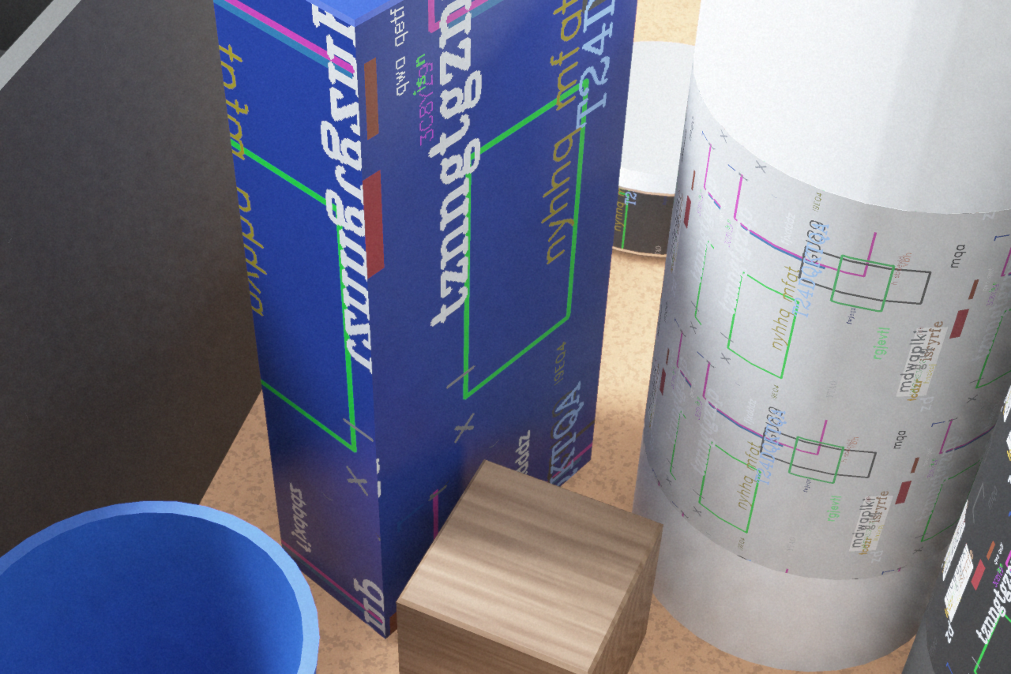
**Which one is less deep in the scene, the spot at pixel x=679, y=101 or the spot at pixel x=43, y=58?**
the spot at pixel x=43, y=58

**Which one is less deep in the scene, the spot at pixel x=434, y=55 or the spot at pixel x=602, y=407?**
the spot at pixel x=434, y=55

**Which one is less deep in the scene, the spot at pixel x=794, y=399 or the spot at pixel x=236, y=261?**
the spot at pixel x=794, y=399

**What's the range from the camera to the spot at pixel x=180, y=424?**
40.0cm

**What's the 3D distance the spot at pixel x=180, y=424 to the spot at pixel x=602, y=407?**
12.9cm

